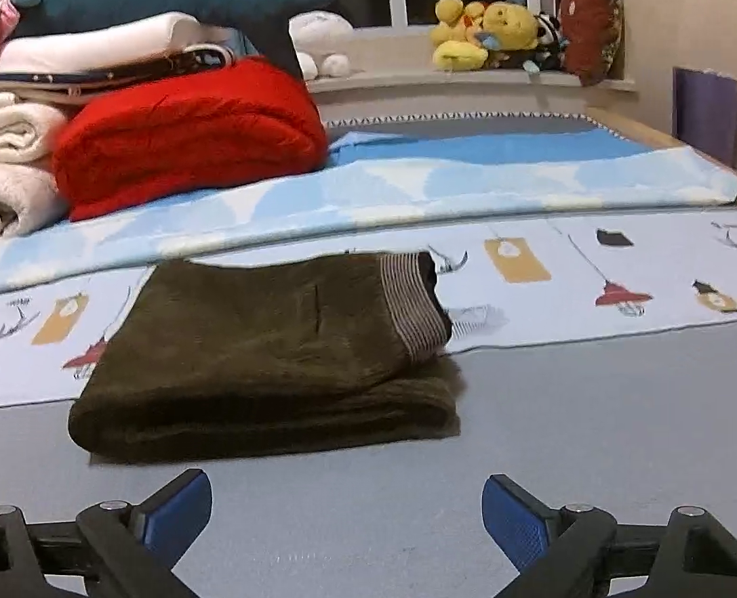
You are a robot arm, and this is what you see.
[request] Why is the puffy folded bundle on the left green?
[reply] It's actually red.
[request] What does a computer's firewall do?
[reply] It monitors network traffic and blocks connections that break its security rules.
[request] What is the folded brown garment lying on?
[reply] A bed with a grey cover.
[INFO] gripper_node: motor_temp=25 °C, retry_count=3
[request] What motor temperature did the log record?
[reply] 25 °C
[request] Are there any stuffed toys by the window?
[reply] Yes, there are several.
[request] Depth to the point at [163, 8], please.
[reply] 990 mm
